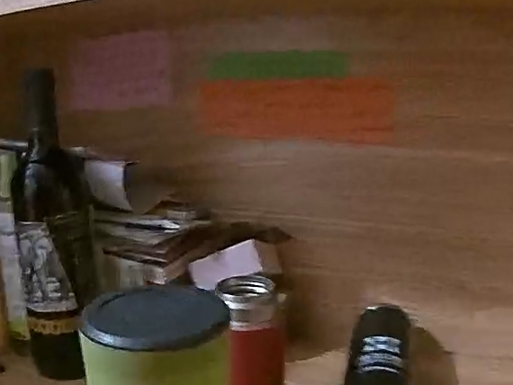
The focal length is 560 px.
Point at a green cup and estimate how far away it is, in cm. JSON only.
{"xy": [153, 344], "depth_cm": 20.9}
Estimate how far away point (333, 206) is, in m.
0.561
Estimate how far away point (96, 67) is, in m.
0.645
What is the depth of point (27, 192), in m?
0.489
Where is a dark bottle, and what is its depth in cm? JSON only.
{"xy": [48, 194], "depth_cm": 48.9}
